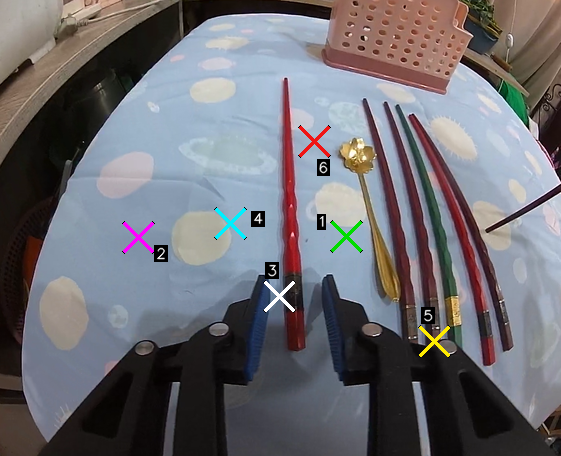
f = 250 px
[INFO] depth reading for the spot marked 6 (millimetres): 183
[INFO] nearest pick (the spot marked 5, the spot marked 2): spot marked 5
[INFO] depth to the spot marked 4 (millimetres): 144
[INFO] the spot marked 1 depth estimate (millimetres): 146
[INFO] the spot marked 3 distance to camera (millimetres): 127
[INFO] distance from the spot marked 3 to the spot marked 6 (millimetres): 119
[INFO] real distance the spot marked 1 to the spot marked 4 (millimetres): 68
